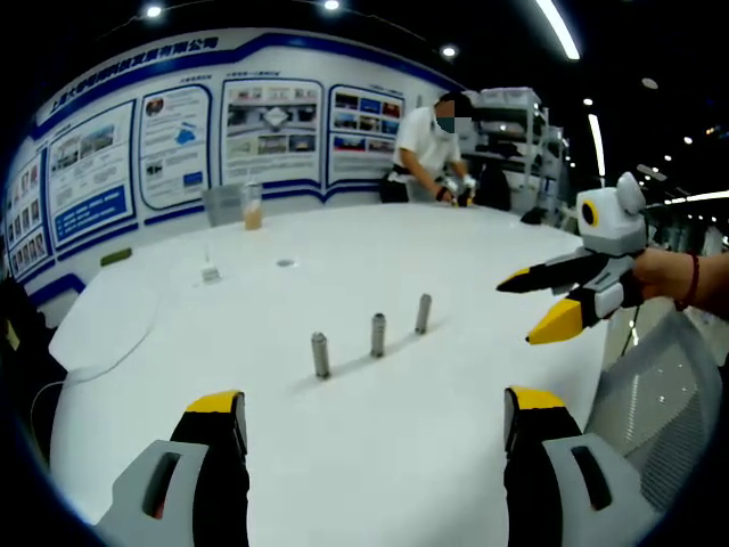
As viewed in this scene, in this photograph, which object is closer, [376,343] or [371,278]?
[376,343]

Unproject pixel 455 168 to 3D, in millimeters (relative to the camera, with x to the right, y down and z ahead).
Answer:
(643, -846, 1624)

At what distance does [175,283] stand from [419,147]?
1.511 metres

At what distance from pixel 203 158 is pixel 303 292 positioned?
6.400 feet

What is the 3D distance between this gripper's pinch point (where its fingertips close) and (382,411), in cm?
11.8

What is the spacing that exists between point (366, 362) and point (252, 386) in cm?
13.5

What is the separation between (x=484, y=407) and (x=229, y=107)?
2372mm

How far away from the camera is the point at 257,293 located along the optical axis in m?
0.403

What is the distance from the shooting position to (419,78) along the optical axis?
7.378 feet

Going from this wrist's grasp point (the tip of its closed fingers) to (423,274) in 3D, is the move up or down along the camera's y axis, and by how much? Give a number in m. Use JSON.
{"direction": "up", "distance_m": 0.070}

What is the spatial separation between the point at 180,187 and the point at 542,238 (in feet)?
8.294

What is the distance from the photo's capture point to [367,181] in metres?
2.526

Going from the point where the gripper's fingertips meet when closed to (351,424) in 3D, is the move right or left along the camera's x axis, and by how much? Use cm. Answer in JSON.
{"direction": "left", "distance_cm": 2.1}

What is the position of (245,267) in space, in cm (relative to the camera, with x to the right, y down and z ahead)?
(-28.6, -2.8, 50.0)

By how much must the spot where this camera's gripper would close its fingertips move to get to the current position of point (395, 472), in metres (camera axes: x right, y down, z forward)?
(0.017, 0.100, 0.036)

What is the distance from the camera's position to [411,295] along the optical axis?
0.416 meters

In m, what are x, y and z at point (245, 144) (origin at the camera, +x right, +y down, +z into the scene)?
(-1.076, -1.162, 1.640)

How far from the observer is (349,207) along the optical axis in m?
1.180

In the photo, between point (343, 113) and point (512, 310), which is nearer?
point (512, 310)

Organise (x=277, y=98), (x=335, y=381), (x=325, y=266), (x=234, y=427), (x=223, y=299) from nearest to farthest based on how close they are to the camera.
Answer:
(x=234, y=427)
(x=335, y=381)
(x=223, y=299)
(x=325, y=266)
(x=277, y=98)

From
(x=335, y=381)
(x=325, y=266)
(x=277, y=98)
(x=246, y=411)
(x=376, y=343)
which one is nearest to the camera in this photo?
(x=246, y=411)

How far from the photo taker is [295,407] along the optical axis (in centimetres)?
20.8

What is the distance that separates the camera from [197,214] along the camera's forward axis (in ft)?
5.422

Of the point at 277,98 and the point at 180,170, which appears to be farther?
the point at 277,98

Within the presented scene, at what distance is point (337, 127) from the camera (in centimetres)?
204.8

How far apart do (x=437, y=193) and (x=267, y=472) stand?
1532mm

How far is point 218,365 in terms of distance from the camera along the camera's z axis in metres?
0.241
